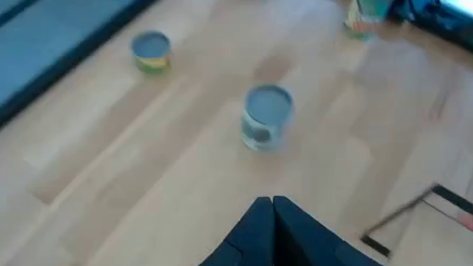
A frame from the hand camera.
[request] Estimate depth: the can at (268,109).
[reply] Close to 18.6 in.
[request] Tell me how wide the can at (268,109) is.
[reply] 2.6 in wide.
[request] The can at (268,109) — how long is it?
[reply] I'd say 3.7 in.
